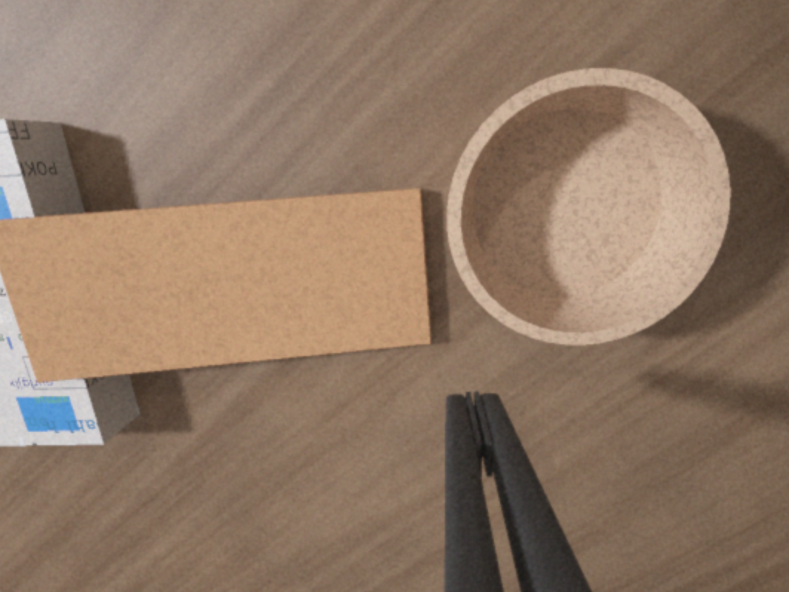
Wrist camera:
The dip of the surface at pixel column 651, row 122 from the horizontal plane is 79 deg.
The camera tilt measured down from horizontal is 70 deg.
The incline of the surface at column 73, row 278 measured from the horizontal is 9 deg.
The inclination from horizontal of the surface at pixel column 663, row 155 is 74 deg.
